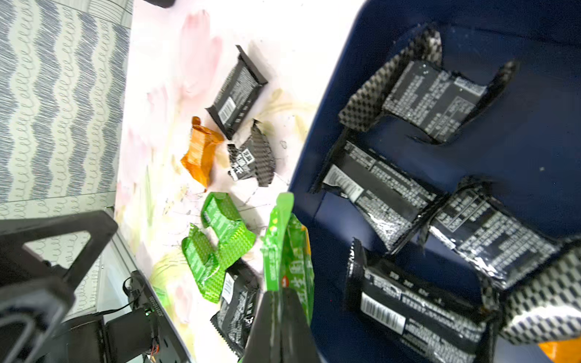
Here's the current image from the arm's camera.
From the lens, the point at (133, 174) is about 47 centimetres away.
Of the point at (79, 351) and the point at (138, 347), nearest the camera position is the point at (138, 347).
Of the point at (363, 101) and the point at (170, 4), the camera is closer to the point at (363, 101).
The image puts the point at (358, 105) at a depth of 15 centimetres.
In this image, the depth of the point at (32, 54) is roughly 39 centimetres.
